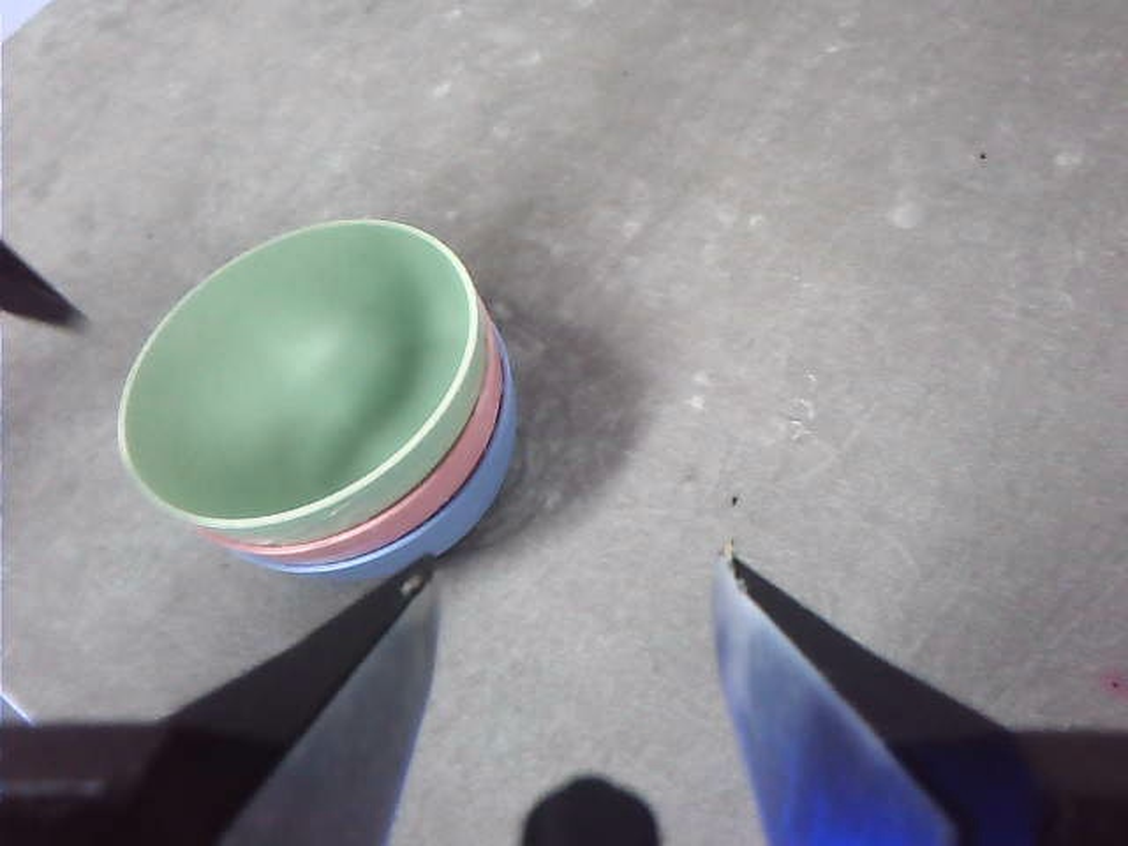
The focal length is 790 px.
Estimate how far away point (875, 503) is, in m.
0.35
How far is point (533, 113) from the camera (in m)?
0.52
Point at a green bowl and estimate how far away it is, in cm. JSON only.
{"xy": [304, 388], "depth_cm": 40.1}
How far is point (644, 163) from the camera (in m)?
0.48
